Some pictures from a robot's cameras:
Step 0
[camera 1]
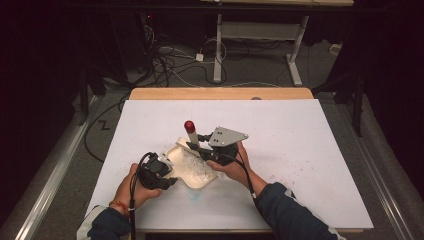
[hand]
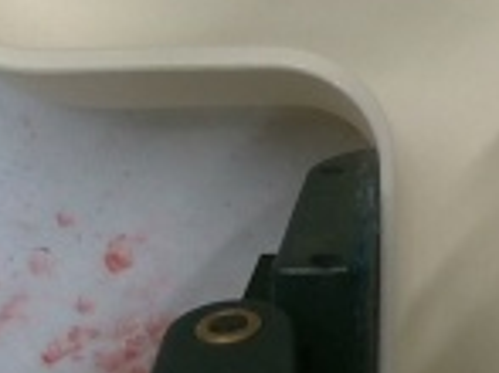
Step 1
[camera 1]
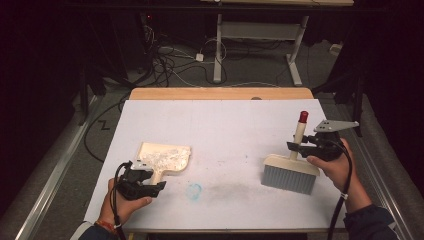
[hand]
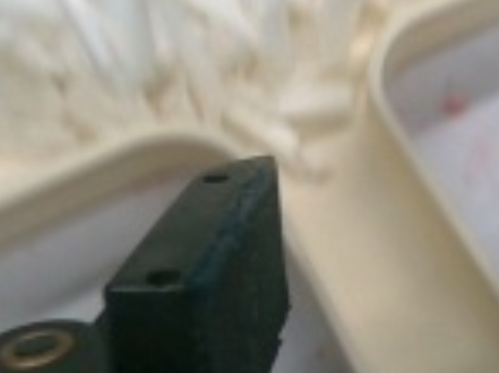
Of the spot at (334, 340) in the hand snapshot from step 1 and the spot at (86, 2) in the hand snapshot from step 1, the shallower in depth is the spot at (334, 340) in the hand snapshot from step 1.
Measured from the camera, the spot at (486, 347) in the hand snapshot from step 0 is 9 centimeters away.
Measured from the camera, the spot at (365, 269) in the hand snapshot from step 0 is 7 centimeters away.
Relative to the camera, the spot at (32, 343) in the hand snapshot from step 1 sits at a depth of 8 centimeters.
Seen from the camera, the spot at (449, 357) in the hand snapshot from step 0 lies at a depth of 9 centimeters.
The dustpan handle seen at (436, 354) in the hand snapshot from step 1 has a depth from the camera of 13 centimeters.
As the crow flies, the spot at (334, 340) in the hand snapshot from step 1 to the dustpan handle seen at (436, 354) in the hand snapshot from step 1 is 2 centimeters.
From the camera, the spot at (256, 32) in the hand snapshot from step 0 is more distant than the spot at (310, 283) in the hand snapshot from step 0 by 5 centimeters.
